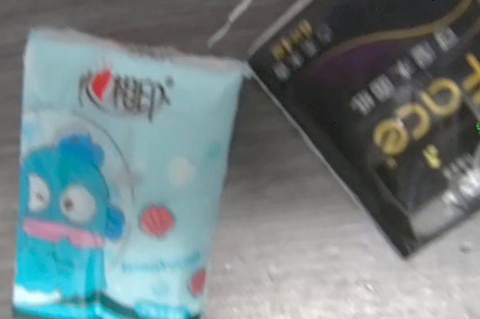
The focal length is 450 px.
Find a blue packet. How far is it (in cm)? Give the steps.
Location: (125, 124)
Edge pixels: (20, 171), (218, 207)
Apparent size = sqrt((218 - 20)**2 + (207 - 171)**2) = 201 px
Actual size ~ 4.9 cm
Depth = focal length * actual size / apparent size = 450 * 4.9 / 201 = 11.0 cm
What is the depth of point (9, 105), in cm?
13.8
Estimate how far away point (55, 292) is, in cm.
11.8
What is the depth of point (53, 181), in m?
0.11
